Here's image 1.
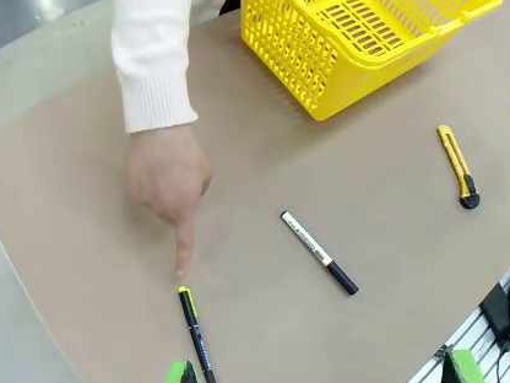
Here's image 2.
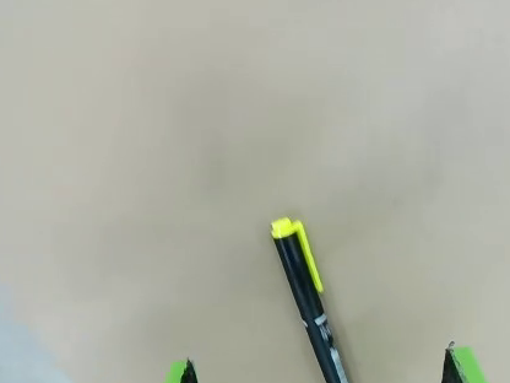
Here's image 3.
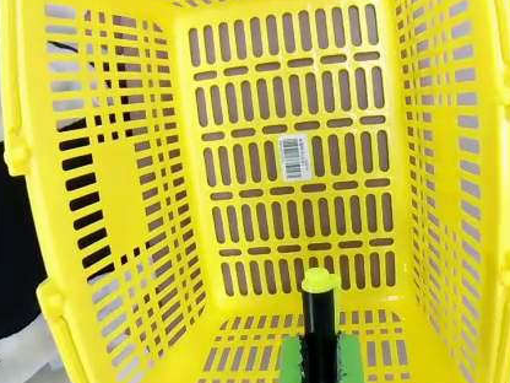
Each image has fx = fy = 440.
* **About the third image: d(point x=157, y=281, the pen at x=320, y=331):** 222mm
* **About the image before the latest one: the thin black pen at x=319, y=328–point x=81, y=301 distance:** 124mm
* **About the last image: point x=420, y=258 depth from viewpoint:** 337mm
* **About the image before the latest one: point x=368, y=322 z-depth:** 200mm
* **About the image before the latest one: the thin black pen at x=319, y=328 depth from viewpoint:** 192mm
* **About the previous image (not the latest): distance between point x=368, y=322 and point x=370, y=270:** 27mm
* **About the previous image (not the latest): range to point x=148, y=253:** 208mm
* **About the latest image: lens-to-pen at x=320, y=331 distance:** 131mm
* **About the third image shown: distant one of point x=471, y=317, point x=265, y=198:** point x=265, y=198
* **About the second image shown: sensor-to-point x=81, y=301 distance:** 218mm
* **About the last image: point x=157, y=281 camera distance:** 331mm
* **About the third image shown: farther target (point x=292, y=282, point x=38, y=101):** point x=292, y=282
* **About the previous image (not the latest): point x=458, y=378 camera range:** 110mm
